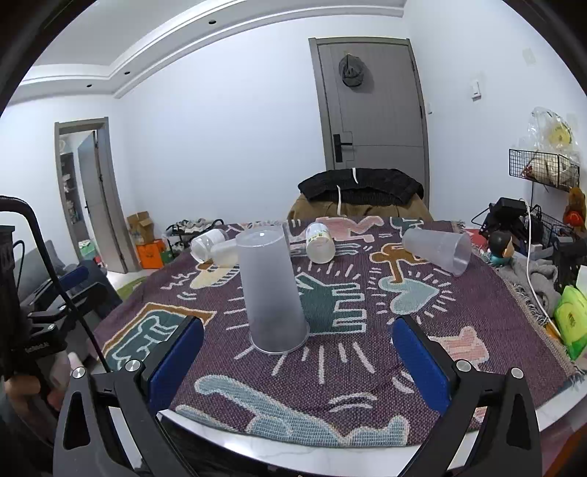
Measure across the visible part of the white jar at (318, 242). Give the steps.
Real size ≈ 5.9 cm
Edge pixels: (306, 243), (334, 242)
Size in pixels = sqrt((334 - 306)^2 + (243 - 242)^2) = 28 px
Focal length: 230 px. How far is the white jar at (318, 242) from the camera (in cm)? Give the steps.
Distance = focal length * real size / size in pixels = 230 * 5.9 / 28 = 48.5 cm
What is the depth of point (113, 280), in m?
2.252
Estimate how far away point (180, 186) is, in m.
2.066
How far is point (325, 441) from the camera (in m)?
0.155
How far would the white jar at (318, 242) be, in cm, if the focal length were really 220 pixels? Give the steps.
Distance = focal length * real size / size in pixels = 220 * 5.9 / 28 = 46.4 cm
